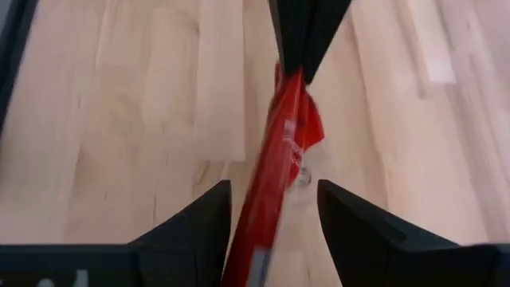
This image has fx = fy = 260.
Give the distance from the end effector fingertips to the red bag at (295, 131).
My estimate: 2.8 centimetres.
